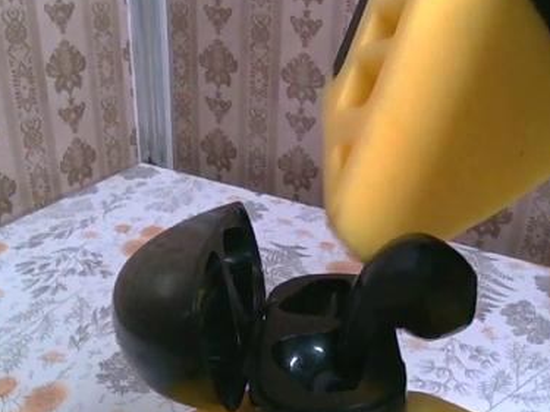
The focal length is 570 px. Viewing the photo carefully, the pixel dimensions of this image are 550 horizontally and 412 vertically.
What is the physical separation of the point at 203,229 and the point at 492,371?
482 mm

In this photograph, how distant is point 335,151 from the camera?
9.7cm

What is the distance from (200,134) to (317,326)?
0.868 metres

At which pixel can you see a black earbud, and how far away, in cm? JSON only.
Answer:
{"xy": [409, 289], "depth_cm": 7.6}

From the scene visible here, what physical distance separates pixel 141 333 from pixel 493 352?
1.692 feet

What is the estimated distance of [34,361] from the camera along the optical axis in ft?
1.635

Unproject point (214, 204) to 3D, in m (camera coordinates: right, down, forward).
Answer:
(-0.081, -0.002, 0.790)

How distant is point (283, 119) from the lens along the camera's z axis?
846 mm

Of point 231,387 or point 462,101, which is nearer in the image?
point 231,387

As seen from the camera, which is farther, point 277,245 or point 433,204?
point 277,245

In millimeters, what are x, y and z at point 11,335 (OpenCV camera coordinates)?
(-238, 117, 530)

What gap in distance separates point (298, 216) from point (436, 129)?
2.221 feet

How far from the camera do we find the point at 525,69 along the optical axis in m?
0.099

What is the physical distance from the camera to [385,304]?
0.257 ft

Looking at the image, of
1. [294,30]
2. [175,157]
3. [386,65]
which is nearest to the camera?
[386,65]

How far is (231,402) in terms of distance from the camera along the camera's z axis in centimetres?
7.3

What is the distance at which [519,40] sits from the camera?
98mm

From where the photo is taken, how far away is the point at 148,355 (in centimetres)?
7.1
